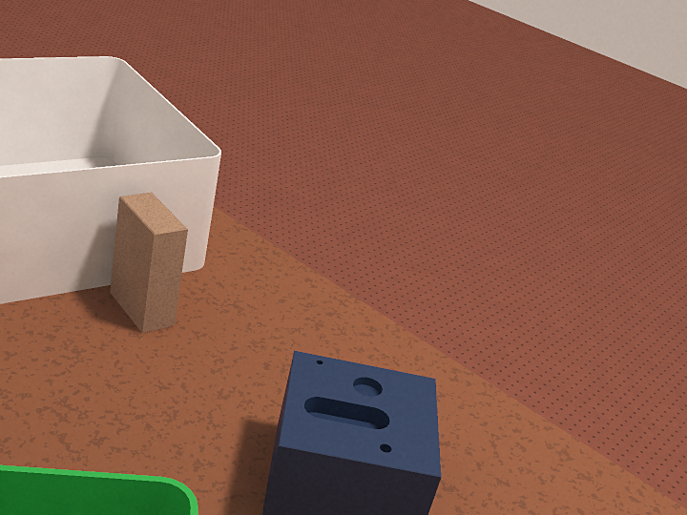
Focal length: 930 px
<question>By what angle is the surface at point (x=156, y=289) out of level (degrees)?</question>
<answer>90 degrees</answer>
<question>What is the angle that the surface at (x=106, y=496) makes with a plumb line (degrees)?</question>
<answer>0 degrees</answer>
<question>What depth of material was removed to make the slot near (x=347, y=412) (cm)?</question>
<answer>1.2 cm</answer>
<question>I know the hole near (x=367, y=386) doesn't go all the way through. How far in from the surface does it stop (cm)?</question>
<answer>0.6 cm</answer>
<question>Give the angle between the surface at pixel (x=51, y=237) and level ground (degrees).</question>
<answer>90 degrees</answer>
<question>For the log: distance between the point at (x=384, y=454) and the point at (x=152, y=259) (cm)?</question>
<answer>22.0 cm</answer>
